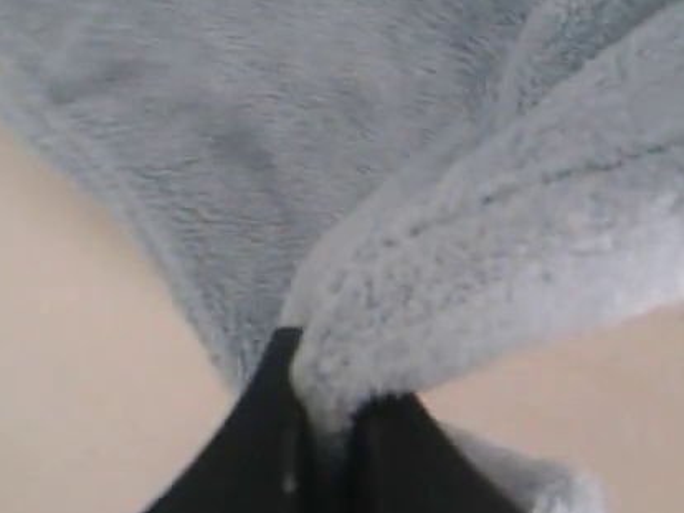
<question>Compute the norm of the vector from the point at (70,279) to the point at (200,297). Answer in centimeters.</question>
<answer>about 5.2 cm</answer>
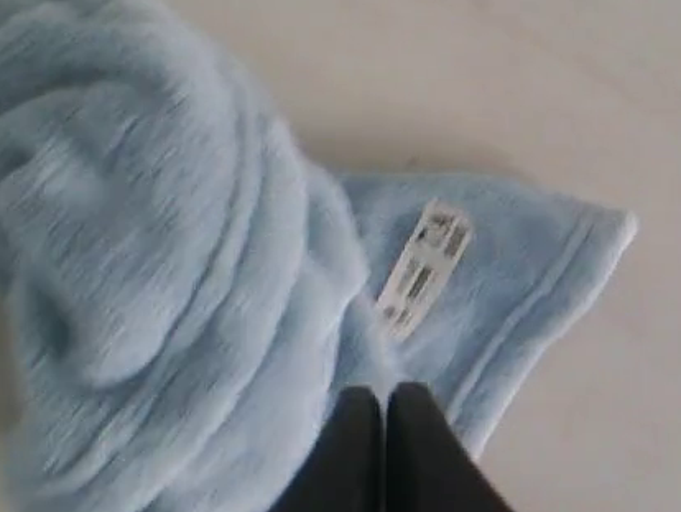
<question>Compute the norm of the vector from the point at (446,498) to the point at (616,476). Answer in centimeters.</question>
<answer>about 29.0 cm</answer>
